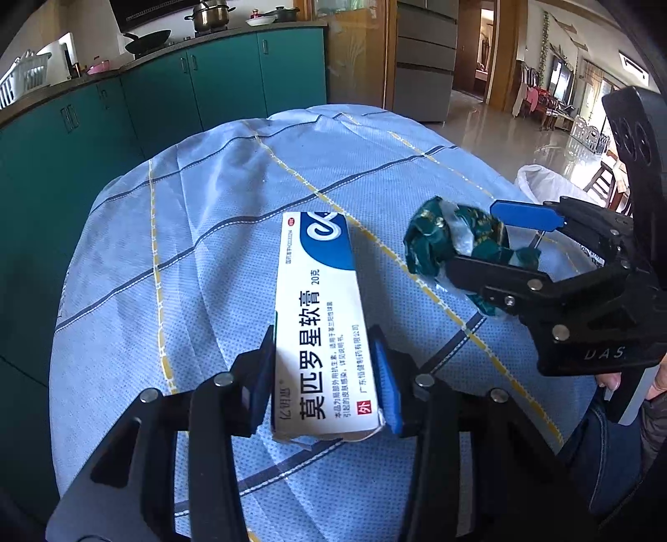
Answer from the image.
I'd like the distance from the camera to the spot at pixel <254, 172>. That's 24.7 centimeters.
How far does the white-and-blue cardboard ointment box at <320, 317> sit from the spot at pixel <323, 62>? 176.2 centimeters or so.
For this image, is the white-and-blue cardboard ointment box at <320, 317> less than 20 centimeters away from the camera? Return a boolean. True
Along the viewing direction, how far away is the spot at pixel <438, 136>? It's roughly 31.5 centimeters from the lens.
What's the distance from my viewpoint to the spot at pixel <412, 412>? 6.6 centimeters, roughly.
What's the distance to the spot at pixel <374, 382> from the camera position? Roughly 9.2 centimeters from the viewpoint.
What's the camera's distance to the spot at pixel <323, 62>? Maybe 125.3 centimeters.
